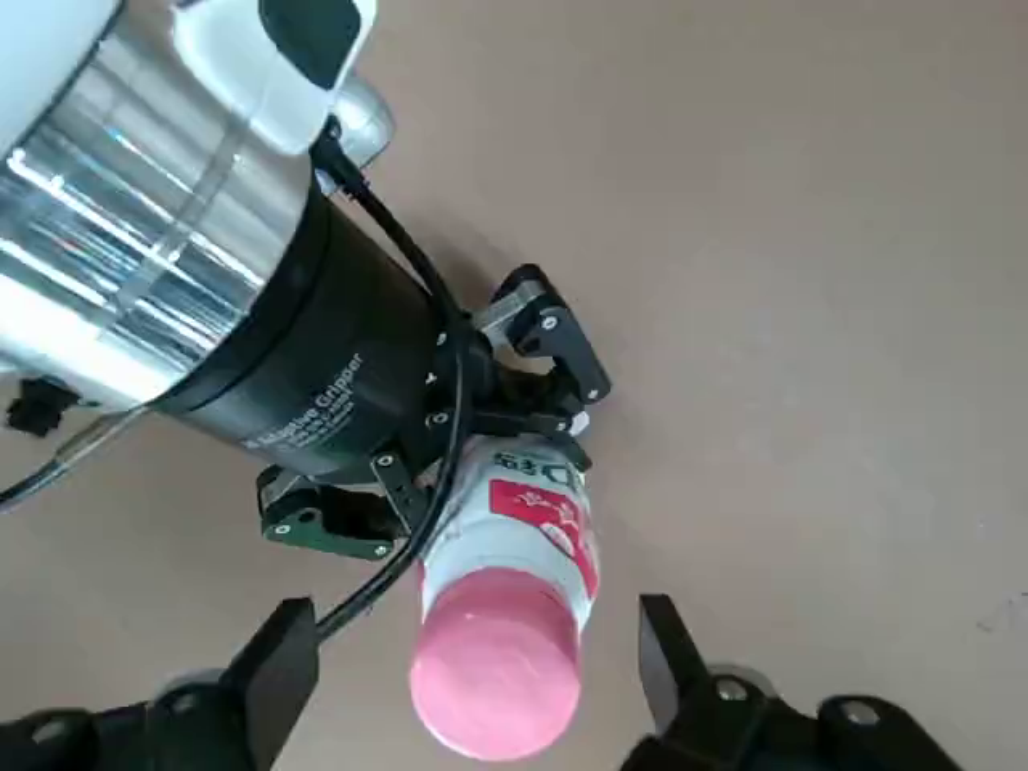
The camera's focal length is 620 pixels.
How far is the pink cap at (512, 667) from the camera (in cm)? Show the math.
Physical size ~ 3.9 cm
Opposite edges: (417, 644), (581, 685)
Size in the image = sqrt((581 - 417)**2 + (685 - 644)**2) = 169 px
Distance from the camera = focal length * physical size / size in the image = 620 * 3.9 / 169 = 14.3 cm
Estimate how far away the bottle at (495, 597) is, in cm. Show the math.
Physical size ~ 4.7 cm
Opposite edges: (421, 589), (590, 608)
Size in the image = sqrt((590 - 421)**2 + (608 - 589)**2) = 170 px
Distance from the camera = focal length * physical size / size in the image = 620 * 4.7 / 170 = 17.1 cm
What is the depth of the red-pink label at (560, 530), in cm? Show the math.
Physical size ~ 3.9 cm
Opposite edges: (502, 479), (595, 561)
Size in the image = sqrt((595 - 502)**2 + (561 - 479)**2) = 124 px
Distance from the camera = focal length * physical size / size in the image = 620 * 3.9 / 124 = 19.5 cm
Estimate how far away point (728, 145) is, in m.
0.315
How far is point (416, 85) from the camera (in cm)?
31.5
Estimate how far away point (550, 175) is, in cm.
31.9
